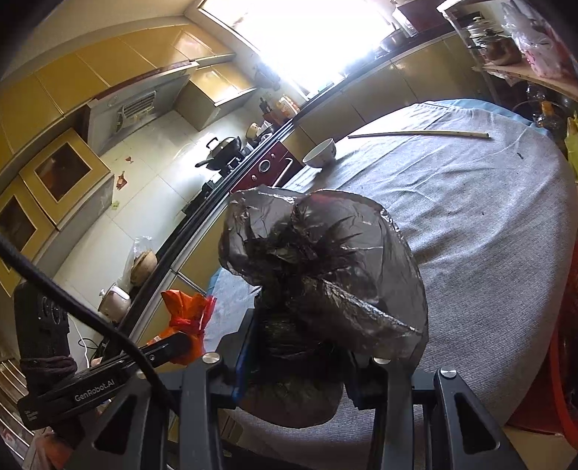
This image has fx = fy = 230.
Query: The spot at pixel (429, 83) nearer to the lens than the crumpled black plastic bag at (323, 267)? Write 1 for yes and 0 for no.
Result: 0
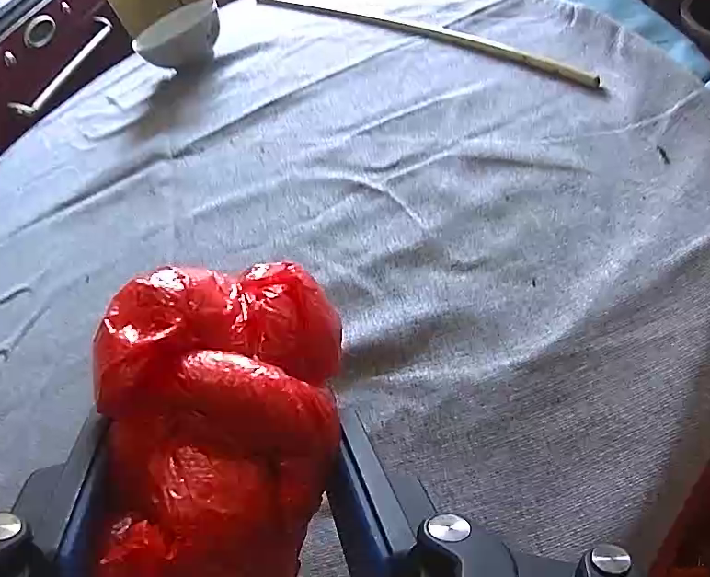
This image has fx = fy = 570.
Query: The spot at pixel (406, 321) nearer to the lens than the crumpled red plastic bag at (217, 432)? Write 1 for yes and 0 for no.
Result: 0
